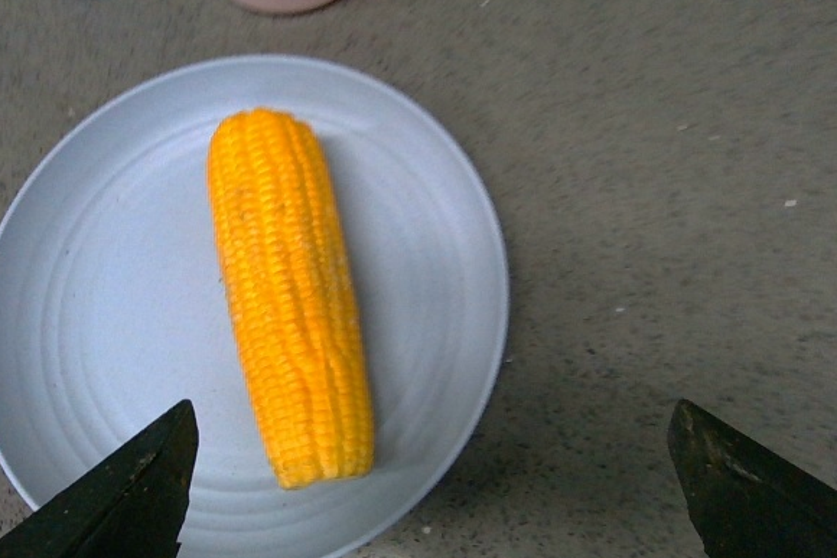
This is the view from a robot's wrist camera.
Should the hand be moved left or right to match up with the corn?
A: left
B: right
A
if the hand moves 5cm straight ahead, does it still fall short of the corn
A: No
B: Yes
B
